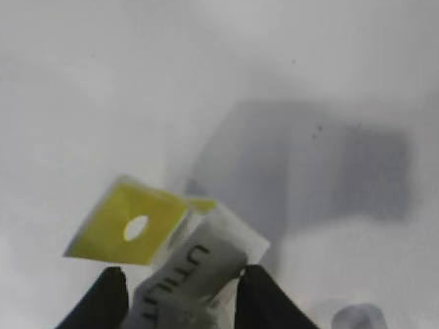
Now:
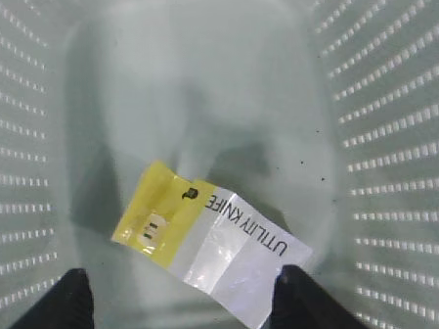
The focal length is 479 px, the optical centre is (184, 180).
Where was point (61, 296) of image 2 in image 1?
on the gripper
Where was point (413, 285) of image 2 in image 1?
out of view
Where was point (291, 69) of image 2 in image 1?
out of view
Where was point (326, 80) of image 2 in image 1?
out of view
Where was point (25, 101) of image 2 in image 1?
out of view
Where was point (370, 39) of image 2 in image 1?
out of view
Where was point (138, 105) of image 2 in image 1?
out of view
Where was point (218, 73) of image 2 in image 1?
out of view
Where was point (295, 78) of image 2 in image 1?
out of view
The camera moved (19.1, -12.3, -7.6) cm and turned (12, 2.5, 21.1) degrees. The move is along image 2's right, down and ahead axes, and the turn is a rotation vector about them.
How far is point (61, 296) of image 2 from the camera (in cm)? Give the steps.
Same point in image 1: it moves with the camera, so can't triangulate
Depth by eye: about 9.9 cm
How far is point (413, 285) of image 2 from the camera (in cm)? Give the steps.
Same point in image 1: out of view, so can't triangulate
Depth by eye: about 16.7 cm
